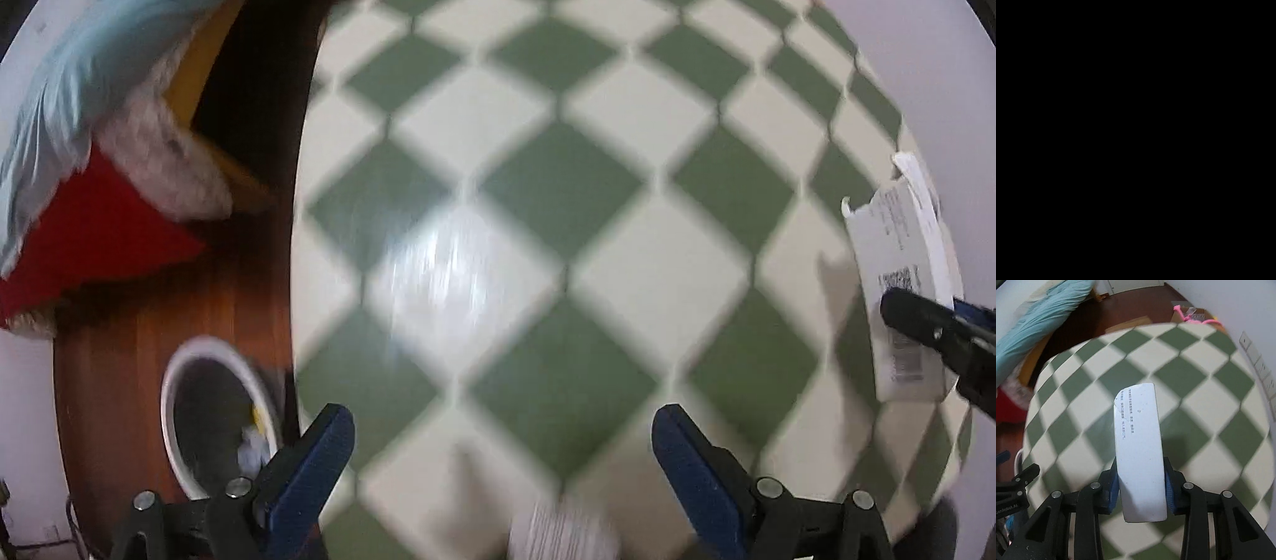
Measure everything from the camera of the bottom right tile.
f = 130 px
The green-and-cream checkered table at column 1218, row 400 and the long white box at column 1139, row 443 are 167 millimetres apart.
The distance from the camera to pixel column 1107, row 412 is 225 millimetres.
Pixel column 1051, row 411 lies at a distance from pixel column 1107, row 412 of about 150 millimetres.
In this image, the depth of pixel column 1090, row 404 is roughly 240 millimetres.
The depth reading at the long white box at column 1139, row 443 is 97 millimetres.
